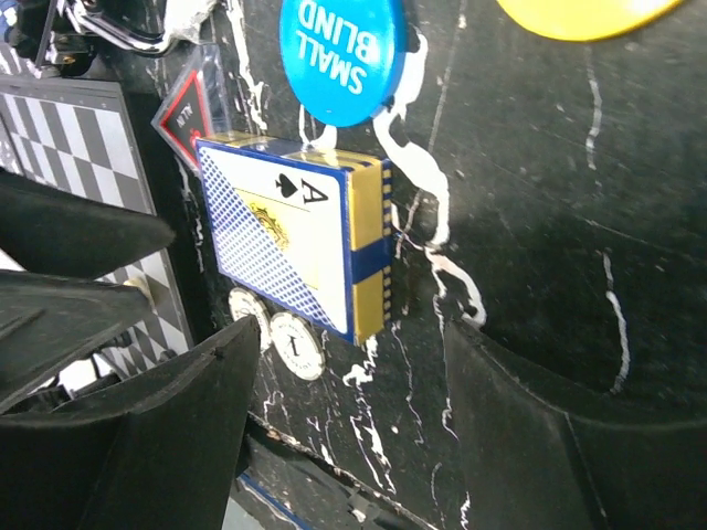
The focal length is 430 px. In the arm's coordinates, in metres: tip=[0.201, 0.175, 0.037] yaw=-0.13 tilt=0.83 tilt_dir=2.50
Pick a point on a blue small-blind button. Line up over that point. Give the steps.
Blue small-blind button: at (343, 46)
Going straight down, the gripper lands at: (369, 314)
Gap right in the picture ≈ -0.019 m
Gap up in the picture ≈ 0.086 m
Picture right, in the arm's axes = (cos(yaw), sin(yaw)) = (cos(-0.13), sin(-0.13)) = (0.992, -0.130)
Picture up, in the arm's axes = (-sin(yaw), cos(yaw)) = (0.130, 0.992)
Move = gap right × picture right + gap up × picture up = -0.019 × (0.992, -0.130) + 0.086 × (0.130, 0.992) = (-0.008, 0.088) m
Target = tip + move = (0.201, 0.175) + (-0.008, 0.088) = (0.193, 0.263) m
Length of the move = √((-0.008)² + 0.088²) = 0.088 m
Lined up to begin with (within 0.02 m)? 0.088 ≥ 0.02, so no
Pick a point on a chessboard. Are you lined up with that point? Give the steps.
Chessboard: at (70, 129)
Going straight down, the gripper lands at: (369, 314)
Gap right in the picture ≈ -0.258 m
Gap up in the picture ≈ 0.034 m
Picture right, in the arm's axes = (cos(yaw), sin(yaw)) = (cos(-0.13), sin(-0.13)) = (0.992, -0.130)
Picture up, in the arm's axes = (-sin(yaw), cos(yaw)) = (0.130, 0.992)
Move = gap right × picture right + gap up × picture up = -0.258 × (0.992, -0.130) + 0.034 × (0.130, 0.992) = (-0.252, 0.067) m
Target = tip + move = (0.201, 0.175) + (-0.252, 0.067) = (-0.051, 0.242) m
Length of the move = √((-0.252)² + 0.067²) = 0.261 m
Lined up (within 0.02 m)? 0.261 ≥ 0.02, so no
